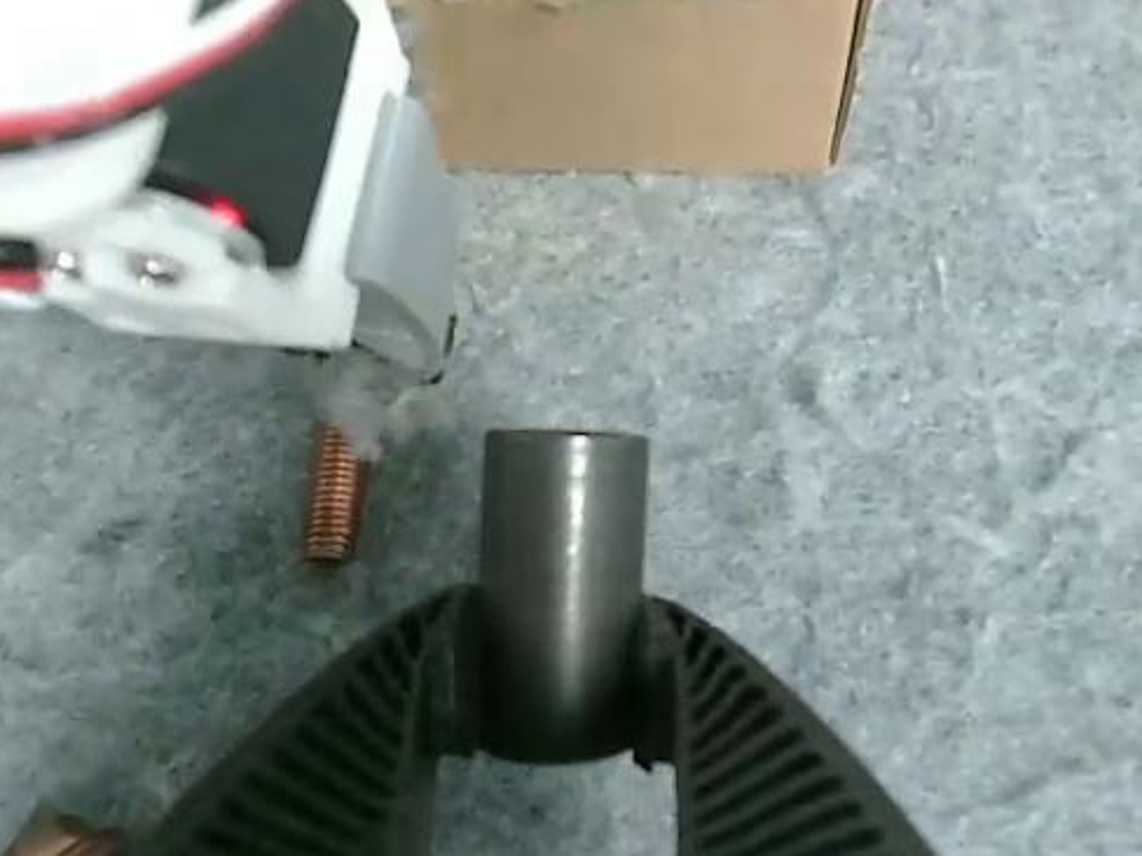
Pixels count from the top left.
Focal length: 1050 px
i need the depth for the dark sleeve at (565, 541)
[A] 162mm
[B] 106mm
B
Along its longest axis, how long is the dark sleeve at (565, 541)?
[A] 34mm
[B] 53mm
A
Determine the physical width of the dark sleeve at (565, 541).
18mm.
